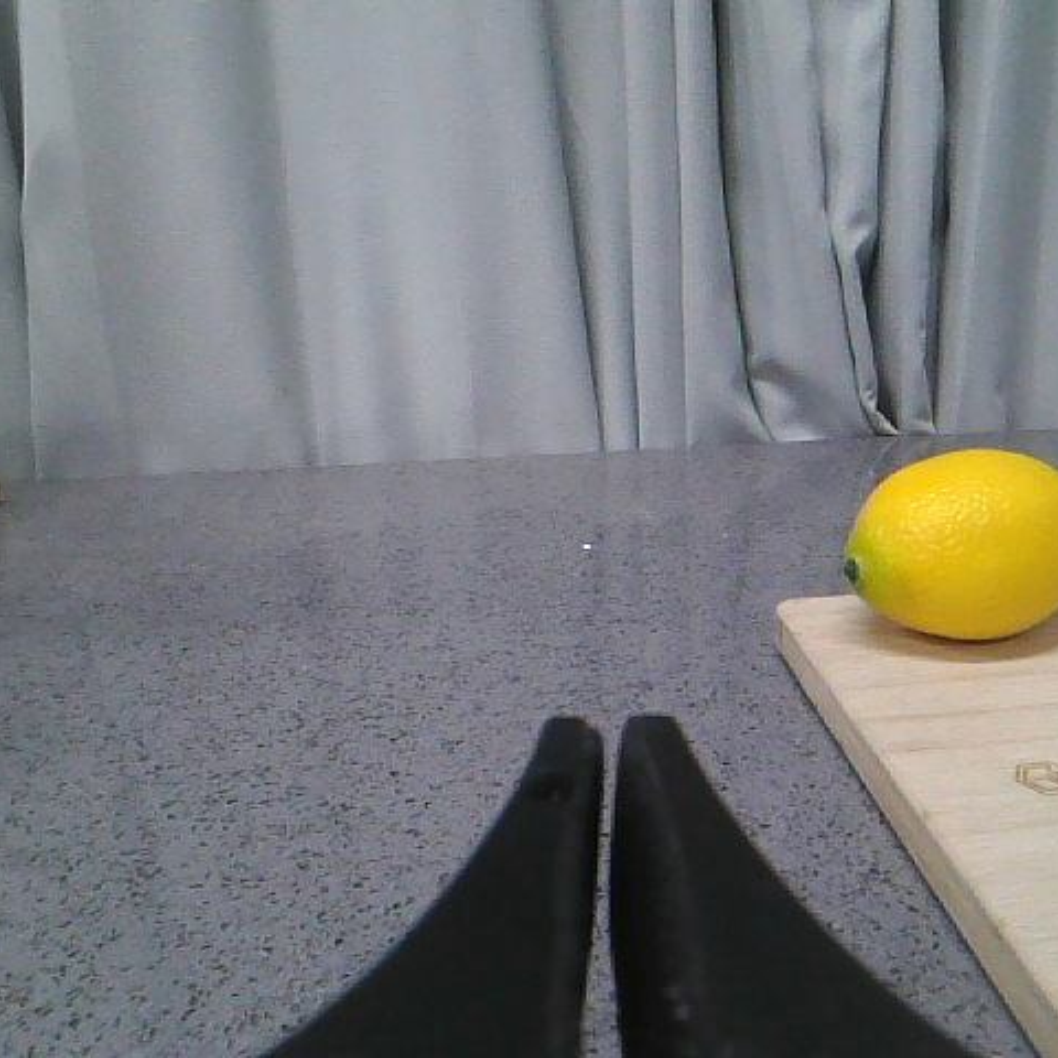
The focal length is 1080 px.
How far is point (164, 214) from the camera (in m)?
0.683
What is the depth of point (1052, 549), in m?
0.356
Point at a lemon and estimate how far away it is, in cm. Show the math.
Position in the image: (968, 545)
Endpoints: (969, 450), (969, 640)
Apparent size = 640 - 450 = 190 px
True size ~ 6.5 cm
Distance from the camera = focal length * true size / apparent size = 1080 * 6.5 / 190 = 36.9 cm
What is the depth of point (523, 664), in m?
0.425
